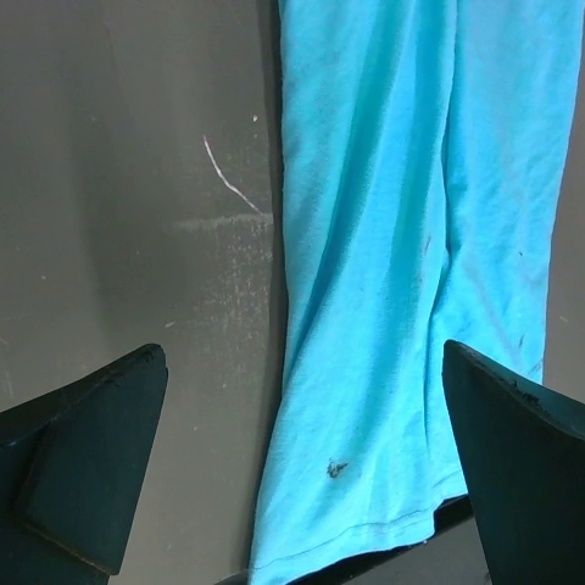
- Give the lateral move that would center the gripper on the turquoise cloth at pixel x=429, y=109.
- 2.3 inches to the right.
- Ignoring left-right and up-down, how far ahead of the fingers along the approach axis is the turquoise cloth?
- 4.8 inches.
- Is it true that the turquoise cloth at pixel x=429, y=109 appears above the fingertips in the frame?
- Yes.
